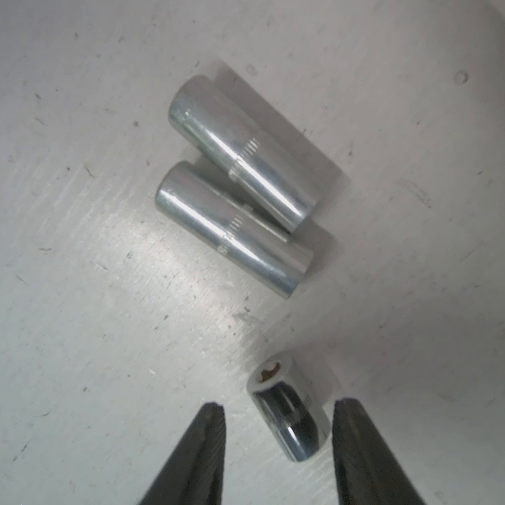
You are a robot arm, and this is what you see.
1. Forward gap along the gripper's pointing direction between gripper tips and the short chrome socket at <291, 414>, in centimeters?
0.6cm
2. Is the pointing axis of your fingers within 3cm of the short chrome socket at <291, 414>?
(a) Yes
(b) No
(a)
